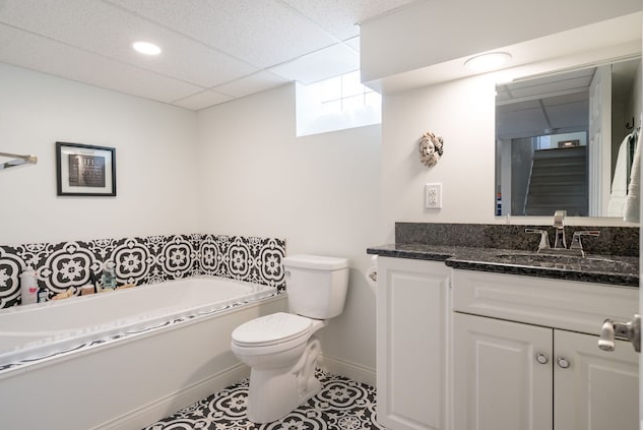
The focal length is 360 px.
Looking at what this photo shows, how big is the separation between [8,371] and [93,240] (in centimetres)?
135

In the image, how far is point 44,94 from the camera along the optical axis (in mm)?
2474

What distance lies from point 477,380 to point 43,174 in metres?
2.93

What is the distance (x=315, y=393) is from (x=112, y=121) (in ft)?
8.38

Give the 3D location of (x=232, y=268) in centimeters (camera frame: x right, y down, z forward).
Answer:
(-79, 48, 316)

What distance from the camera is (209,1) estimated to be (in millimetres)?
1647

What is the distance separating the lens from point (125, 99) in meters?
2.92

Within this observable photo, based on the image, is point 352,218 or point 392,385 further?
point 352,218

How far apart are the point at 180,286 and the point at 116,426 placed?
136 cm

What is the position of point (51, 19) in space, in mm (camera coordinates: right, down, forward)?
(-1350, -975, 1779)

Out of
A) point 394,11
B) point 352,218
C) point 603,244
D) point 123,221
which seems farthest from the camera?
point 123,221

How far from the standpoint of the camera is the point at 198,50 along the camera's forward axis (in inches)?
84.1

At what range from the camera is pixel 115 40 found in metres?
2.00

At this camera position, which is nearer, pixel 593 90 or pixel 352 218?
pixel 593 90

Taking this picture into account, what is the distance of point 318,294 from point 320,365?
26.0 inches

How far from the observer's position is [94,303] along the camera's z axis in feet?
8.31

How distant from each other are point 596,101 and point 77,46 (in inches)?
106

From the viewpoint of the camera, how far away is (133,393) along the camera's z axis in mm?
1926

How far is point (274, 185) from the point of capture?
286 centimetres

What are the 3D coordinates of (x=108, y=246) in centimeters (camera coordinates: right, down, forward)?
(-168, 25, 280)

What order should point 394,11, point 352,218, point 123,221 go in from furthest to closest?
point 123,221 → point 352,218 → point 394,11

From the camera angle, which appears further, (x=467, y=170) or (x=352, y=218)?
(x=352, y=218)

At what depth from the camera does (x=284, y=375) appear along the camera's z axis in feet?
6.74
